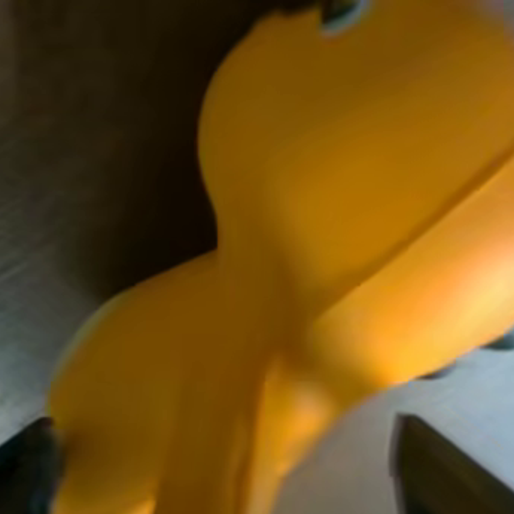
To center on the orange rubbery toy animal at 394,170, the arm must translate right.
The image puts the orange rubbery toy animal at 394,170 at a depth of 0.070 meters.
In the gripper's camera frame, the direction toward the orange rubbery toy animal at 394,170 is up.
